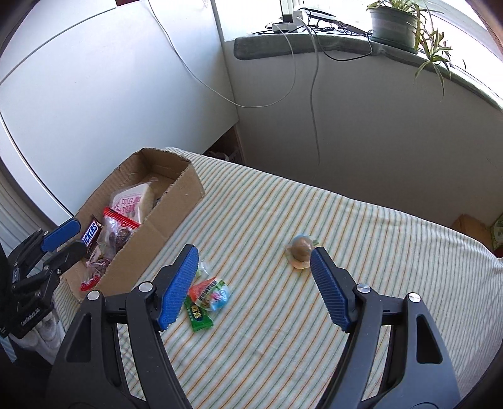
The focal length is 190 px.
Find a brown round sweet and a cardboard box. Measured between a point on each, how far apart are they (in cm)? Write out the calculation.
Brown round sweet: pixel (301, 249), depth ≈ 20.7 cm
Cardboard box: pixel (179, 188), depth ≈ 24.5 cm
Difference in the image plane ≈ 16.7 cm
Depth difference = 24.5 - 20.7 = 3.8 cm
Distance = sqrt(difference in the image plane^2 + depth difference^2) = sqrt(16.7^2 + 3.8^2) = 17.1 cm
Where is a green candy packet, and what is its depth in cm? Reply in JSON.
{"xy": [200, 318], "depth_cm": 18.2}
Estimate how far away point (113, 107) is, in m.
0.304
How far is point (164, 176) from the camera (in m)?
0.344
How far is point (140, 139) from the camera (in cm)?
39.6
